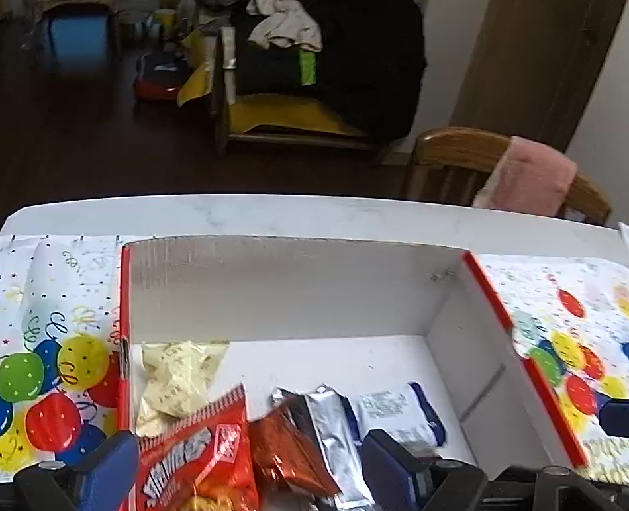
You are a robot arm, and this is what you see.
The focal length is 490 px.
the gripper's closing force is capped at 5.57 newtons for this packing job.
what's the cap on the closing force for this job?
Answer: the closing force is capped at 5.57 newtons.
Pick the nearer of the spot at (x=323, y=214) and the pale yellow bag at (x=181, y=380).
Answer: the pale yellow bag
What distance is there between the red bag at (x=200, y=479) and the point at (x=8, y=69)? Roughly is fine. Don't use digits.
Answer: three hundred thirty-four centimetres
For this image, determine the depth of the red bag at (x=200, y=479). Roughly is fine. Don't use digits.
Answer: twenty-five centimetres
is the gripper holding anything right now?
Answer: no, it looks empty
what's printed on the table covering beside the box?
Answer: it has colorful balloons with curly streamers and little dots on a white background.
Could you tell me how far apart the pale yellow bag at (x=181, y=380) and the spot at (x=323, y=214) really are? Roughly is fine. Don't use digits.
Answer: thirty-three centimetres
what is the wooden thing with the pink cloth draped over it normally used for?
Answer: sitting on
